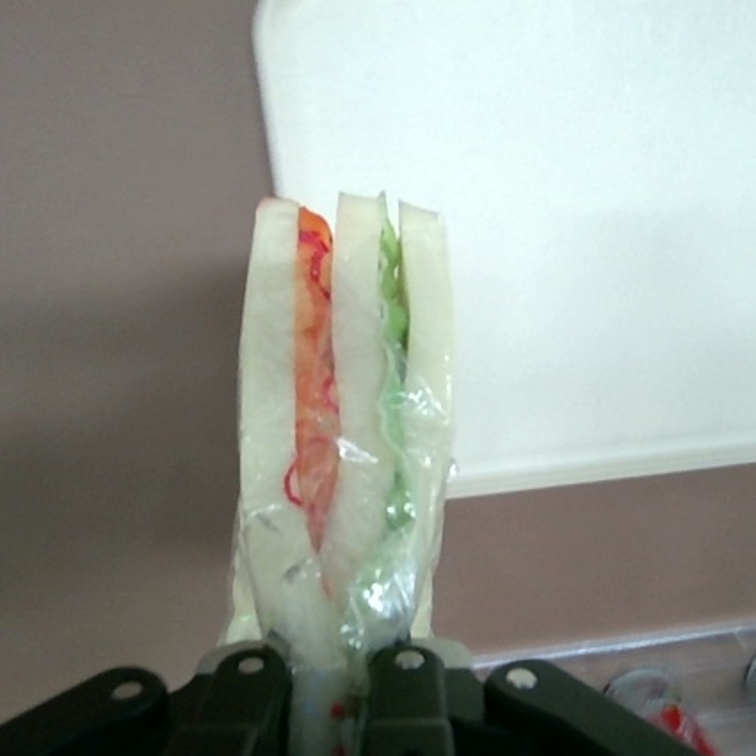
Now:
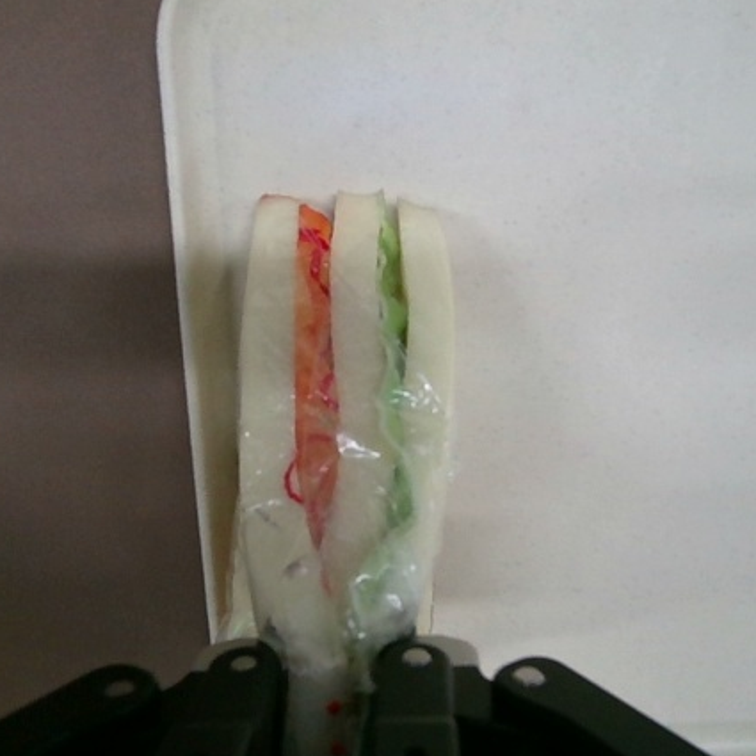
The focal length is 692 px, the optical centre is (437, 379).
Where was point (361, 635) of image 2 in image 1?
moved
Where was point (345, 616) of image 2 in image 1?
moved
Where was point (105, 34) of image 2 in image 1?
[226, 44]
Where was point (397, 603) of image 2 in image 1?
moved
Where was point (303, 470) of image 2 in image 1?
moved
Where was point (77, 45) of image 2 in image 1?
[211, 52]
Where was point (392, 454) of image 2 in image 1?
moved
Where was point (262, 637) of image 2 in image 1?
on the gripper
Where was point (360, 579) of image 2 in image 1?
moved
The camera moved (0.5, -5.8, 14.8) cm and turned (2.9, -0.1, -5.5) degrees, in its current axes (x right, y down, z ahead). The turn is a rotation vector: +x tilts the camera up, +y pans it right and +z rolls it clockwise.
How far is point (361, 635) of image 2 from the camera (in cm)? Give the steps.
In image 1: it moved, so can't triangulate
Estimated depth ~ 12.3 cm
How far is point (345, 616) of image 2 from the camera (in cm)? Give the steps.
In image 1: it moved, so can't triangulate
Estimated depth ~ 12.5 cm
